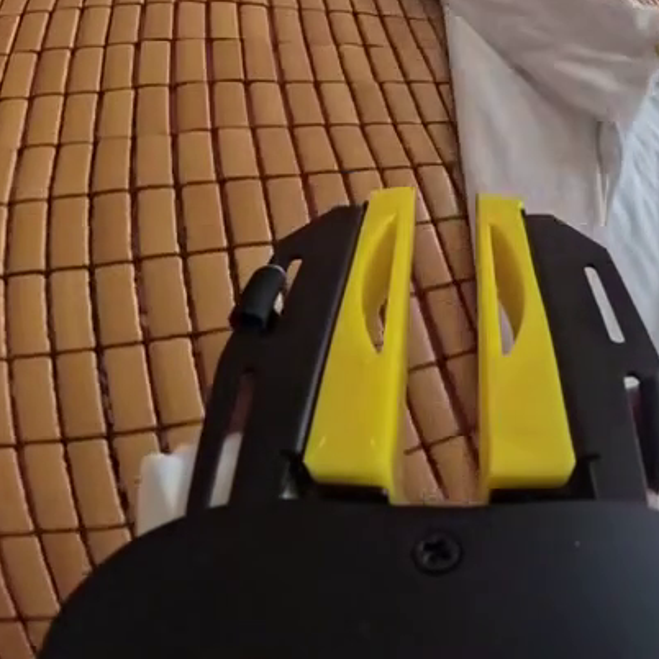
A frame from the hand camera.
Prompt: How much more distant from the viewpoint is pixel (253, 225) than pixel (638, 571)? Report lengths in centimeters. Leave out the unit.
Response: 20.0

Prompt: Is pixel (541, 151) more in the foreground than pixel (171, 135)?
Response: no

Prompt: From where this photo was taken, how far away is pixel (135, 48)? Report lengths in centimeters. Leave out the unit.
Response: 26.9

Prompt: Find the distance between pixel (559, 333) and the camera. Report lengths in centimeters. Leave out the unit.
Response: 7.7

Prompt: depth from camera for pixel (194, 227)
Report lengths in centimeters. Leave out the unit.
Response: 24.1

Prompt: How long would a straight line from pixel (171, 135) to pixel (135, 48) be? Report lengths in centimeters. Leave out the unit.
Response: 8.4

